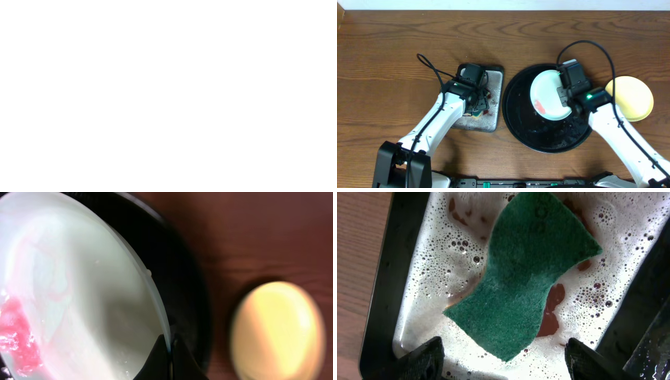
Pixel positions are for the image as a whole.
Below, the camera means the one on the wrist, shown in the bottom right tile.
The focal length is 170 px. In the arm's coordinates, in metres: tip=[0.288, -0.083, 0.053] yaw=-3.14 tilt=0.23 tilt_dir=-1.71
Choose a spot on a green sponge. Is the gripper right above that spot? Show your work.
Green sponge: at (529, 270)
Going straight down, the gripper lands at: (502, 322)
Error right in the image ~ 0.019 m
Error up in the image ~ 0.039 m
Image right, in the arm's axes = (cos(yaw), sin(yaw)) = (cos(-3.14), sin(-3.14)) = (-1.000, -0.002)
Image up, in the arm's axes = (-sin(yaw), cos(yaw)) = (0.002, -1.000)
Move = error right * image right + error up * image up = 0.019 * (-1.000, -0.002) + 0.039 * (0.002, -1.000) = (-0.019, -0.039) m
Target = tip + move = (0.288, -0.083) + (-0.019, -0.039) = (0.269, -0.122) m
Length of the move = sqrt((-0.019)**2 + (-0.039)**2) = 0.043 m
Lined up (within 0.02 m)? 0.043 >= 0.02, so no
